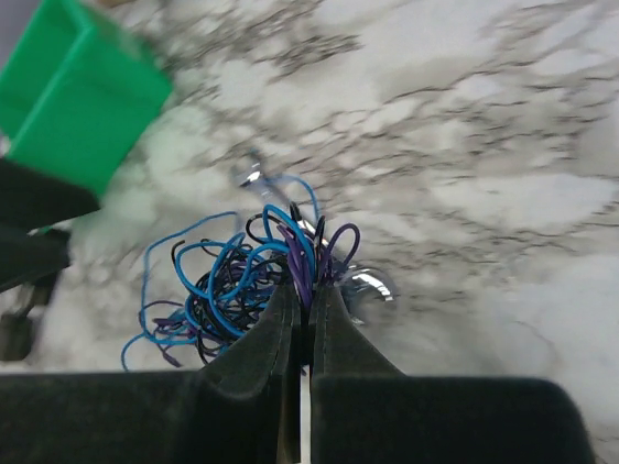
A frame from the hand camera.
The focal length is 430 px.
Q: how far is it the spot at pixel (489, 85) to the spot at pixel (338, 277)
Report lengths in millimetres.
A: ~120 mm.
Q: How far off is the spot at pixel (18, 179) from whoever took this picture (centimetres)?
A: ~24.8 cm.
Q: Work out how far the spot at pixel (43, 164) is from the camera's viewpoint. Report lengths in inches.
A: ~13.7 in.
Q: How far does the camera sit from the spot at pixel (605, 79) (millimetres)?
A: ~176 mm.
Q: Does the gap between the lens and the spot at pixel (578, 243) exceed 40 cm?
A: No.
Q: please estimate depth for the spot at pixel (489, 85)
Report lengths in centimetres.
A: ~20.6 cm.
